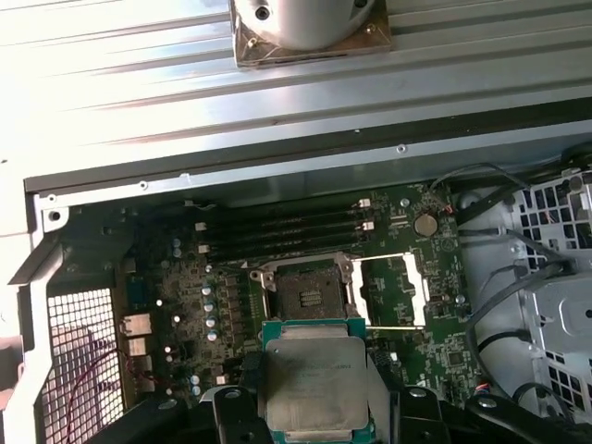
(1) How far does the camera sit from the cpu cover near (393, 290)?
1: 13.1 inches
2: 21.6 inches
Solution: 1
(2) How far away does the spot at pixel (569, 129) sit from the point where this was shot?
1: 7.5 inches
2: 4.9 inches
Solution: 1
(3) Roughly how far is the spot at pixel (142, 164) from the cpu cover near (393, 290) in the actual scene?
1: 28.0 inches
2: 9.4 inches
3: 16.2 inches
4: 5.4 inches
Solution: 2
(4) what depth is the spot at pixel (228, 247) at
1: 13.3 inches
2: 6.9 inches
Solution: 1
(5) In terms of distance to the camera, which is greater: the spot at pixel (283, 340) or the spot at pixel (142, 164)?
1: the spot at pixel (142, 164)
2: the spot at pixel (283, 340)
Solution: 1
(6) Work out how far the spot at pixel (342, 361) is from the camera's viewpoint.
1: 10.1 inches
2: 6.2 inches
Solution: 2
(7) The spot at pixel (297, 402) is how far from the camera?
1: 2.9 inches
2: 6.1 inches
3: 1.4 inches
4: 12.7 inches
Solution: 2
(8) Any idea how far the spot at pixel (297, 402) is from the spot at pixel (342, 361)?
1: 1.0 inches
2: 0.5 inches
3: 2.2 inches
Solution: 1
